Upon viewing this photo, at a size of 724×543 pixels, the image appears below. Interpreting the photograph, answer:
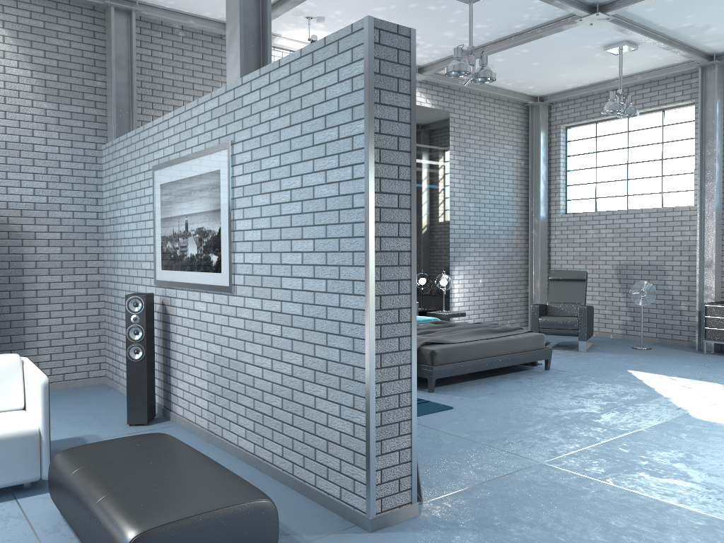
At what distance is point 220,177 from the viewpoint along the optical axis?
428 centimetres

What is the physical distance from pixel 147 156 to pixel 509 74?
590cm

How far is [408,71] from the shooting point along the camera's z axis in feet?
10.4

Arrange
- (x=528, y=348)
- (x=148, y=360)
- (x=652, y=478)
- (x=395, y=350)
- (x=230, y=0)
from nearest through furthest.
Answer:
(x=395, y=350) → (x=652, y=478) → (x=230, y=0) → (x=148, y=360) → (x=528, y=348)

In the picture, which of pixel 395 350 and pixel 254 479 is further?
pixel 254 479

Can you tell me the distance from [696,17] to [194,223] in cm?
610

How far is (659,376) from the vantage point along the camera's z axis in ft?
22.5

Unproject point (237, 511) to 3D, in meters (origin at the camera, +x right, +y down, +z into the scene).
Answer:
(-0.52, 0.99, 2.59)

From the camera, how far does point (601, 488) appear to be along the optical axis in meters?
3.63

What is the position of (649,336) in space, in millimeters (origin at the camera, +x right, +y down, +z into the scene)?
(4333, 975, 9454)

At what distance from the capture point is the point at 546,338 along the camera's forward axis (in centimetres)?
994

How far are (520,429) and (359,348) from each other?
2281 millimetres

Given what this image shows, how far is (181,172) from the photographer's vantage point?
15.9 ft

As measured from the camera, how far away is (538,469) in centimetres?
395

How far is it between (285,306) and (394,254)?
857 millimetres

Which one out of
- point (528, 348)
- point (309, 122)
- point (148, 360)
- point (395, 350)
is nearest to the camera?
point (395, 350)

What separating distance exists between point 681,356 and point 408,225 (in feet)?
21.2

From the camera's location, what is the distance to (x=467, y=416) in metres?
5.22

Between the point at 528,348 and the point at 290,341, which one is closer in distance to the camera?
the point at 290,341

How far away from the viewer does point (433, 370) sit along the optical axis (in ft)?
19.9

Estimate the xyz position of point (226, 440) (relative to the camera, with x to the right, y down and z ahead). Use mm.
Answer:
(-936, 1166, 4335)

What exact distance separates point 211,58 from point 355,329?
5.27m
